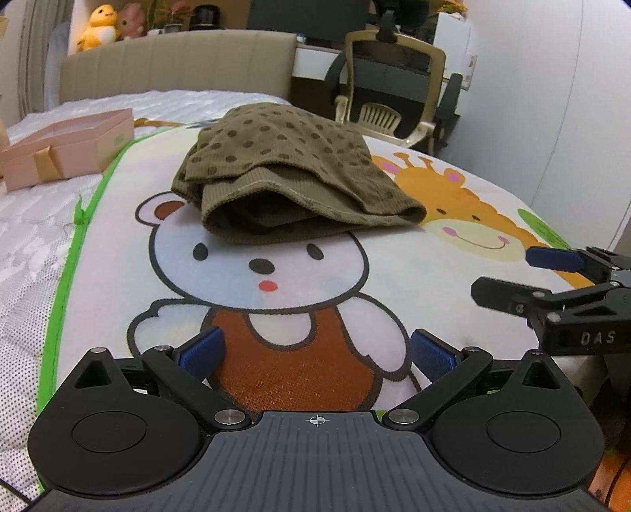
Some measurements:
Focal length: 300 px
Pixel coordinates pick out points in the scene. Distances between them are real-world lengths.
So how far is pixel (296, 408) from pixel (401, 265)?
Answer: around 0.16 m
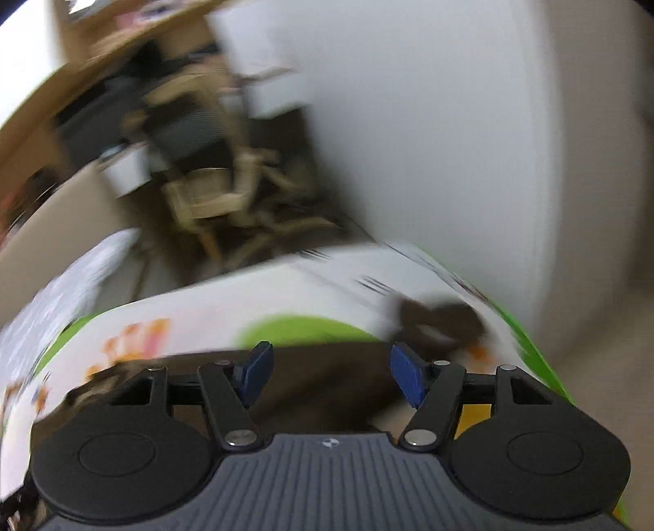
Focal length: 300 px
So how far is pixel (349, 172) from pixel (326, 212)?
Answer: around 0.42 m
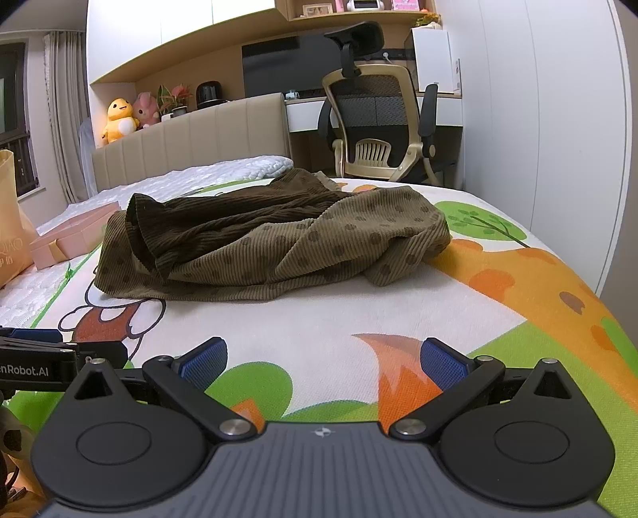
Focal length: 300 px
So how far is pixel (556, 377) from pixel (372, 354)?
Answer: around 0.14 m
